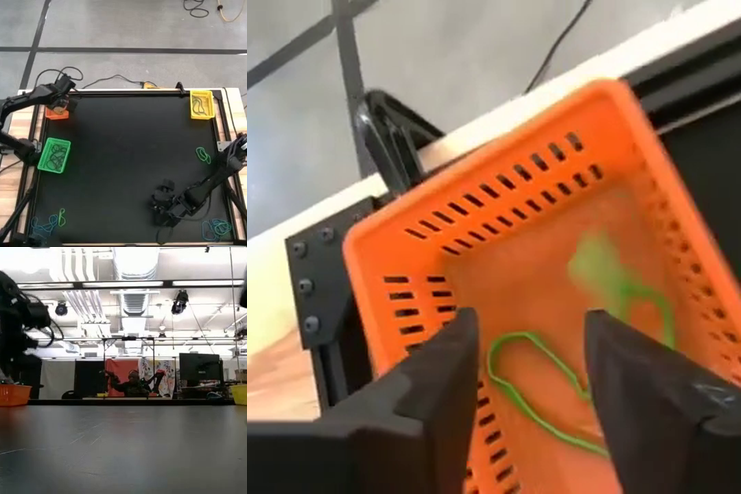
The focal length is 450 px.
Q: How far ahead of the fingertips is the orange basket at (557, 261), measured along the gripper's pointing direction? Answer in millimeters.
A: 87 millimeters
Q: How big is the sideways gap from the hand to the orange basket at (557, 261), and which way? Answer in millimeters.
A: right by 18 millimeters
